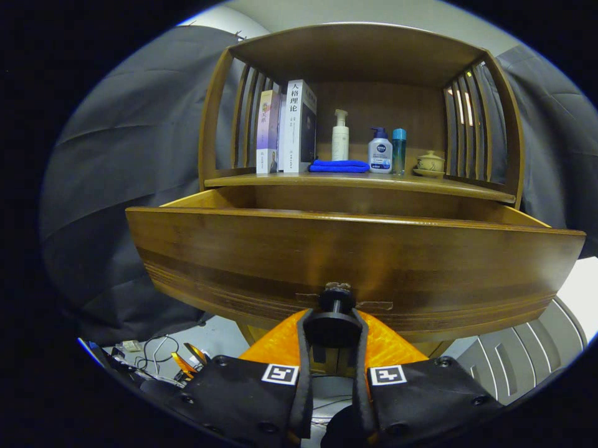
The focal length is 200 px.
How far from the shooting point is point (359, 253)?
0.399ft

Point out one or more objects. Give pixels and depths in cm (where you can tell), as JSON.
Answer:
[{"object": "cabinet", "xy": [218, 112]}, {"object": "drawer", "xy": [359, 255], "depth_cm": 12.2}, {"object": "folded blue cloth", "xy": [339, 166], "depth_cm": 44.4}, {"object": "pump bottle", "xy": [341, 135], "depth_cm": 46.8}, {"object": "lidded cup", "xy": [430, 163], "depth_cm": 42.0}]

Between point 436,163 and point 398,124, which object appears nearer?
point 436,163

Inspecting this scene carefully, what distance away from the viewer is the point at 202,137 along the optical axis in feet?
1.041

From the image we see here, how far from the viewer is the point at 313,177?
0.293 meters

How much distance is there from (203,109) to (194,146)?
593 millimetres

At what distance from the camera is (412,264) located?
0.114m

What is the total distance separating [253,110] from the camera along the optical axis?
43.3 cm

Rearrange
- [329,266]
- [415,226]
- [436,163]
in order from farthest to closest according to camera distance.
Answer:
[436,163] > [329,266] > [415,226]

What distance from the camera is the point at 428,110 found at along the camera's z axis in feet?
1.433

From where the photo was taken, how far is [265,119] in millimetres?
404

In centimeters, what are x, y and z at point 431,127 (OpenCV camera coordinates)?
(38.0, -35.0, 45.3)

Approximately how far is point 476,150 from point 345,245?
43.3 cm

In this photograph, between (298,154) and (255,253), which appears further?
(298,154)

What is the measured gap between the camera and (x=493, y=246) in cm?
9.1

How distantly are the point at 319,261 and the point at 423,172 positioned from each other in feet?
1.549

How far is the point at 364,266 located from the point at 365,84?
2.179 ft

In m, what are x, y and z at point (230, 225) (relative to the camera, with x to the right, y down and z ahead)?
(-0.050, 0.001, 0.141)
